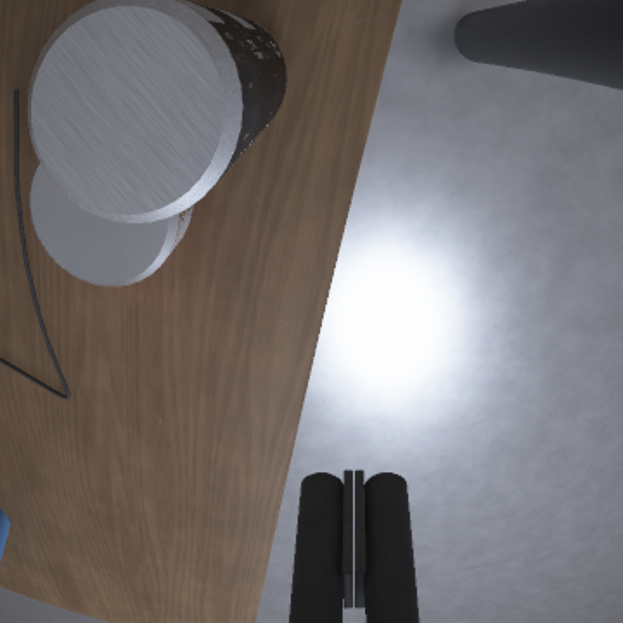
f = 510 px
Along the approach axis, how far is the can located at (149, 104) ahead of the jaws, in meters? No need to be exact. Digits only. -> 0.06
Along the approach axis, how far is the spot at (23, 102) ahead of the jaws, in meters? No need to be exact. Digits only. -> 0.18
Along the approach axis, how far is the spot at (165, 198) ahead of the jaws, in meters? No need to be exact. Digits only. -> 0.06
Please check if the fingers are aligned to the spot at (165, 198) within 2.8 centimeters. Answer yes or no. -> No
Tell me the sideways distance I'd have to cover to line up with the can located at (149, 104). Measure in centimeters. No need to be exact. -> left by 5
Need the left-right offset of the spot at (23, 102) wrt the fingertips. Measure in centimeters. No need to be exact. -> left by 18
